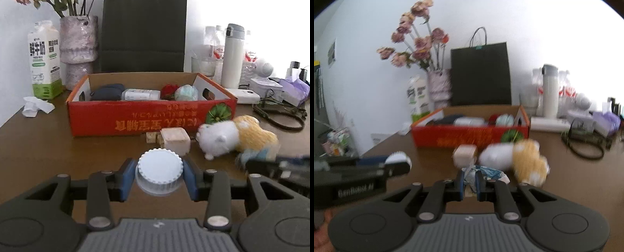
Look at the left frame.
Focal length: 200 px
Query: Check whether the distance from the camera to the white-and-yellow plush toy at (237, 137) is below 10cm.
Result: No.
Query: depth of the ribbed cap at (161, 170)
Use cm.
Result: Approximately 13.1cm.
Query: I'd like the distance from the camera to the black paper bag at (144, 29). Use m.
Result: That's 0.545m.
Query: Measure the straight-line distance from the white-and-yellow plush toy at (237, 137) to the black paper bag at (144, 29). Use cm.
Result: About 41.7cm, straight-line.
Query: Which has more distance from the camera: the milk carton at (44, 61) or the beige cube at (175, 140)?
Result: Looks like the milk carton.
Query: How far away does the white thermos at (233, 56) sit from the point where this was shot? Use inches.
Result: The depth is 22.3in.
